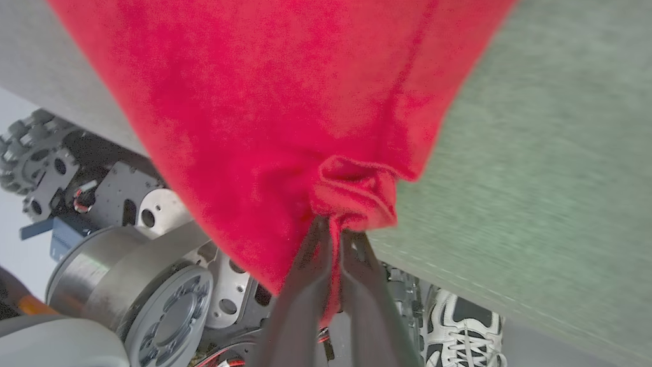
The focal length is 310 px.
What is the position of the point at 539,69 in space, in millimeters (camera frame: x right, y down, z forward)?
(61, -32, 85)

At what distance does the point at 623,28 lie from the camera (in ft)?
0.235

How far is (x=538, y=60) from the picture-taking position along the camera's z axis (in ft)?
0.277

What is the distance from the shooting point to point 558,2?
7.4 centimetres

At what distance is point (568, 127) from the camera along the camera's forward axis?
8.9cm

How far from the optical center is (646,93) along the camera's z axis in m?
0.076

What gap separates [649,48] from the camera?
7.1 centimetres

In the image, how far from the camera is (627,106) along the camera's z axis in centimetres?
8.0

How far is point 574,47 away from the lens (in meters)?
0.079

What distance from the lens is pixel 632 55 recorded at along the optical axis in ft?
0.242
